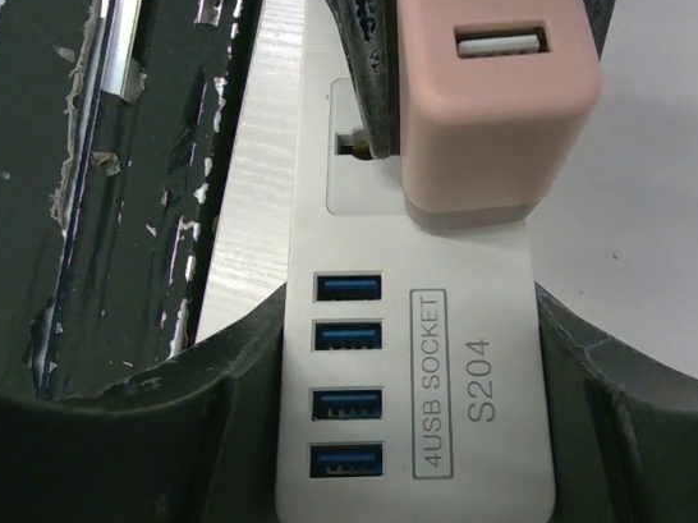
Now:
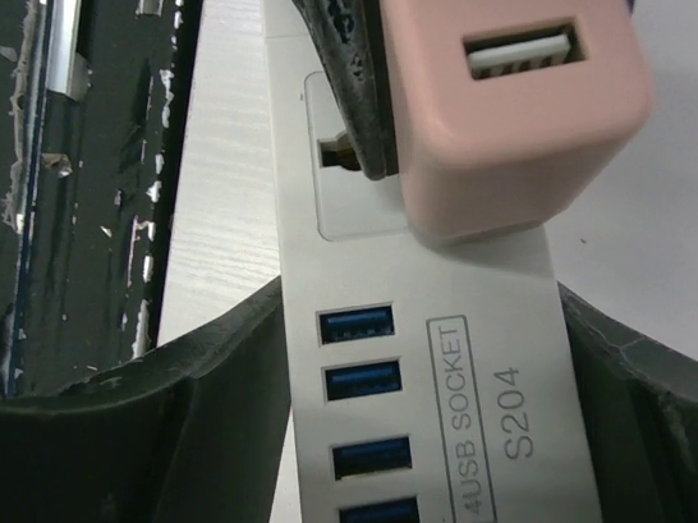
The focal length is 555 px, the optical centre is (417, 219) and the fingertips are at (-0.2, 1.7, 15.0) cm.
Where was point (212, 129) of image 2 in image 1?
[262, 136]
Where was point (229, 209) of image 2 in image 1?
[273, 212]
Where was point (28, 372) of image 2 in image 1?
[63, 366]
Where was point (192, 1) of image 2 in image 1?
[249, 14]
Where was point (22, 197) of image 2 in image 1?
[70, 193]
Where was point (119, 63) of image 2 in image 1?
[174, 68]
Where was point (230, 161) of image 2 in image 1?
[278, 167]
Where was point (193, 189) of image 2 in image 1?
[239, 193]
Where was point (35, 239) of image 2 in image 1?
[79, 235]
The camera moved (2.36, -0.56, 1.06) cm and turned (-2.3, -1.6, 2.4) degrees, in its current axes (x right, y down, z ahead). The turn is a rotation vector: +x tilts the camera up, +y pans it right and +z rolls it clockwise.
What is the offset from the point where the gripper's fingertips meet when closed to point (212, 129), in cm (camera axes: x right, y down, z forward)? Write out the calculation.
Same point in image 1: (262, 136)
Lens distortion: small
With the camera's turn undone = (262, 136) rotated by (2.3, 1.6, -2.4) degrees = (274, 120)
Shift in x = 274 − 212 = 62 px
Pixels from centre = 274 − 417 = -143 px
Depth = (focal length × move right − pixels from centre × move ahead) ÷ shift = (555 × 2.36 − (-143) × 1.06) ÷ 62 = (1309.8 − (-151.58)) ÷ 62 = 1461.38 ÷ 62 = 23.6 cm
Right of the camera = (x − centre x) × depth ÷ focal length = (212 − 417) × 23.6 ÷ 555 = -8.7 cm
Down from the camera = (y − centre y) × depth ÷ focal length = (129 − 219) × 23.6 ÷ 555 = -3.8 cm
From the fingertips = (right, down, depth) − fingertips = (-8.7, -3.8, 23.6) − (-0.2, 1.7, 15.0) = (-8.5, -5.5, 8.6) cm
Would closing now pinch that exact spot? no
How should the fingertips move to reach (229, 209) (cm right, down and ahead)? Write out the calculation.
Same point in image 1: (273, 212)
Lens distortion: small
With the camera's turn undone = (273, 212) rotated by (2.3, 1.6, -2.4) degrees = (289, 196)
Shift in x = 289 − 229 = 60 px
Pixels from centre = 289 − 417 = -128 px
Depth = (focal length × move right − pixels from centre × move ahead) ÷ shift = (555 × 2.36 − (-128) × 1.06) ÷ 60 = (1309.8 − (-135.68)) ÷ 60 = 1445.48 ÷ 60 = 24.1 cm
Right of the camera = (x − centre x) × depth ÷ focal length = (229 − 417) × 24.1 ÷ 555 = -8.2 cm
Down from the camera = (y − centre y) × depth ÷ focal length = (209 − 219) × 24.1 ÷ 555 = -0.4 cm
From the fingertips = (right, down, depth) − fingertips = (-8.2, -0.4, 24.1) − (-0.2, 1.7, 15.0) = (-8.0, -2.1, 9.1) cm
Would closing now pinch that exact spot? no
